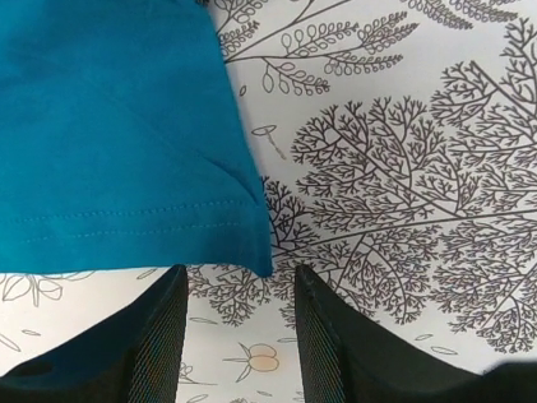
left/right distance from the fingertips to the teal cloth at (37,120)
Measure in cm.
Just about 5.6 centimeters left.
